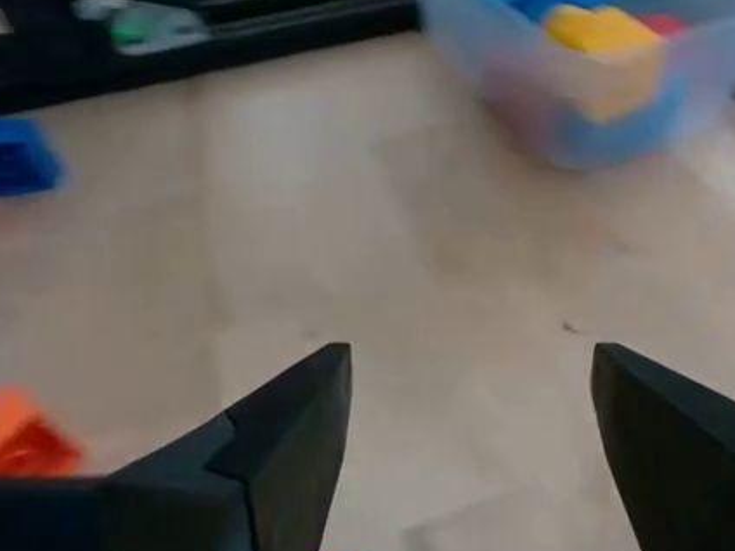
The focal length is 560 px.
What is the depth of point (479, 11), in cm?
28.6
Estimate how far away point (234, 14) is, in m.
0.382
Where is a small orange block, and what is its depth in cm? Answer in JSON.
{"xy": [2, 440], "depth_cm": 16.4}
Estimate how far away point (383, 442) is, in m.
0.192
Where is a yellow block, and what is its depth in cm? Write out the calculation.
Location: (614, 85)
Edges: (595, 11), (635, 110)
Size in pixels = √((635 - 595)² + (110 - 11)²) = 107 px
Actual size ≈ 4.8 cm
Depth = focal length · actual size / size in pixels = 560 · 4.8 / 107 = 25.1 cm
